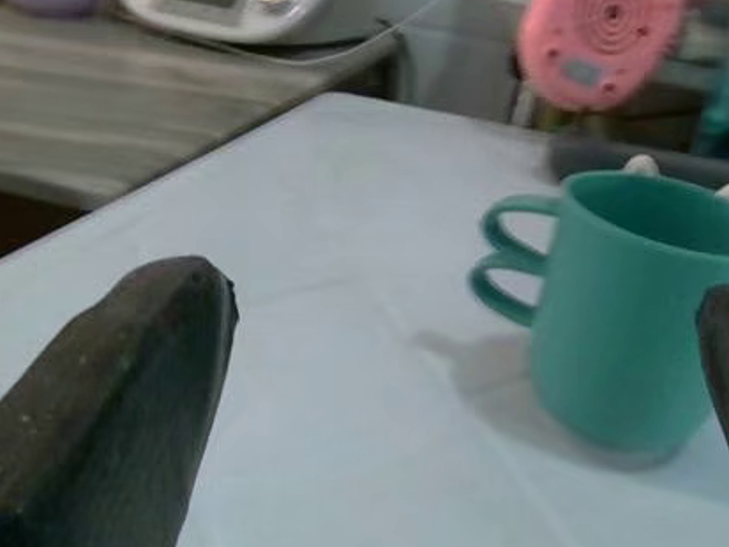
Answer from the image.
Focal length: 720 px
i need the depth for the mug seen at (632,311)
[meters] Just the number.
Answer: 0.231
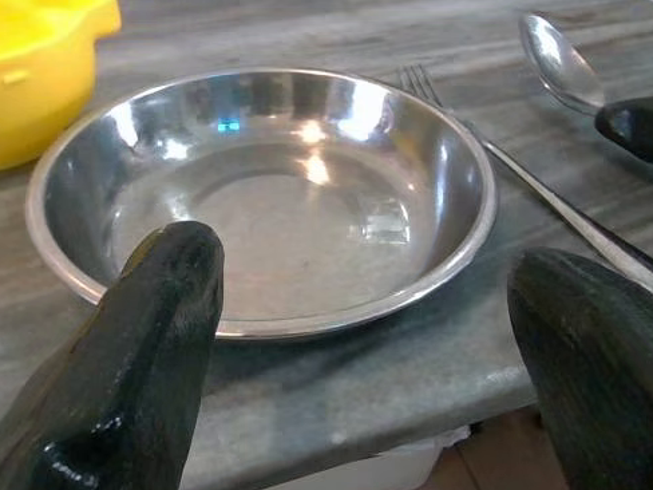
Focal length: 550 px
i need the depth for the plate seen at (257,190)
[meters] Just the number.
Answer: 0.229
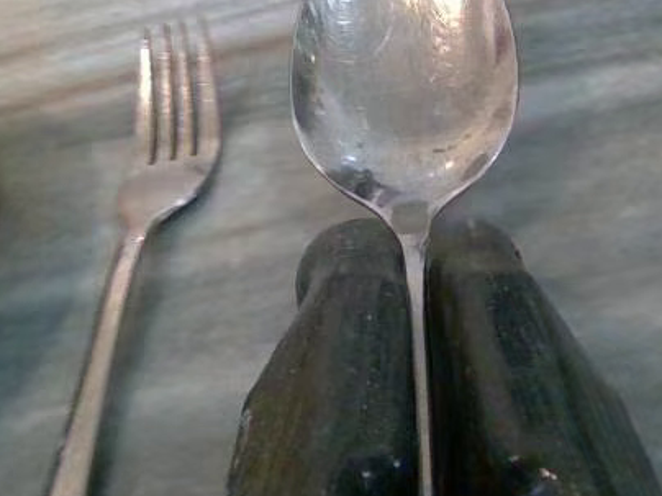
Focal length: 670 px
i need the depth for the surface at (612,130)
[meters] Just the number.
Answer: 0.116
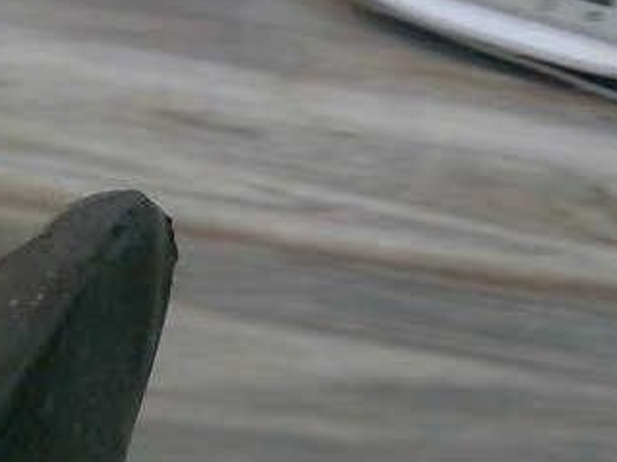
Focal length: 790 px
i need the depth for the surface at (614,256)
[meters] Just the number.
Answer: 0.293
